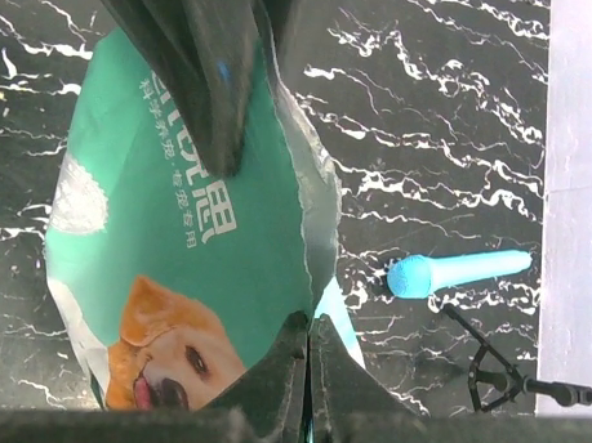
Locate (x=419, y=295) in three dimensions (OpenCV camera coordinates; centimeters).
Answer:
(13.8, 8.3, 55.5)

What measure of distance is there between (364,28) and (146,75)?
1.558 feet

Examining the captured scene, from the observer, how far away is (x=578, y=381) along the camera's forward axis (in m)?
0.645

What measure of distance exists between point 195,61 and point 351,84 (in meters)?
0.484

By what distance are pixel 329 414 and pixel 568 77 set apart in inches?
31.85

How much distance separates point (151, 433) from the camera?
1.28 inches

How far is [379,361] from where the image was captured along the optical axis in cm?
56.4

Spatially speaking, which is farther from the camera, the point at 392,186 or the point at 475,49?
the point at 475,49

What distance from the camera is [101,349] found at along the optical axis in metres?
0.250

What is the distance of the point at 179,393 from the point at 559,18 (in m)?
0.809

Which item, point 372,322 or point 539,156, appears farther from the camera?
point 539,156

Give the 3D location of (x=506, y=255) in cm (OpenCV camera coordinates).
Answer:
(27.5, 4.5, 64.7)

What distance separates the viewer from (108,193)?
0.213 m

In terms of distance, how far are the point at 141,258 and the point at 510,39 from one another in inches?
27.36

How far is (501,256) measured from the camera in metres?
0.640

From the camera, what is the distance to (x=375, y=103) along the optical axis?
598mm

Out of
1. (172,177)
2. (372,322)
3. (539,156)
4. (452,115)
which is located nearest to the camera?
(172,177)

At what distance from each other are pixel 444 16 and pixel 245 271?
2.016 ft

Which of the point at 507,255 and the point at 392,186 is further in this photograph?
the point at 507,255

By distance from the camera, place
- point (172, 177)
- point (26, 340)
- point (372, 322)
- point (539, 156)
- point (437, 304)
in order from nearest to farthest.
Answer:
point (172, 177), point (26, 340), point (372, 322), point (437, 304), point (539, 156)

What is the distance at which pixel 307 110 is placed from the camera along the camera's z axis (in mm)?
551

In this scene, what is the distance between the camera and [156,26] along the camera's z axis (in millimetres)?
130

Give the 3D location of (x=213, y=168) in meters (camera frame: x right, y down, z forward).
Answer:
(-0.024, -0.015, 0.151)
